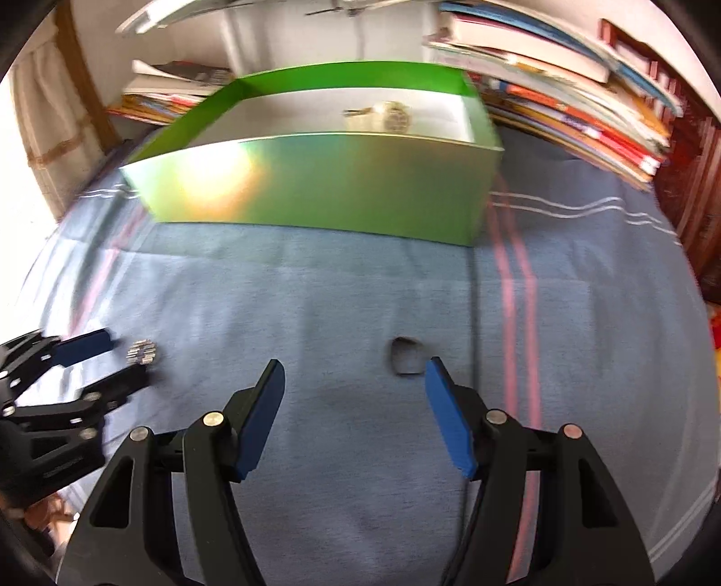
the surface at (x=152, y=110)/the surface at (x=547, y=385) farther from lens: surface at (x=152, y=110)
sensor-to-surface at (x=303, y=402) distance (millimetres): 125
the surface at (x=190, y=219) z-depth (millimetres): 199
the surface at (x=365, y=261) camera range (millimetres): 168
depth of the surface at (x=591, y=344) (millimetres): 123
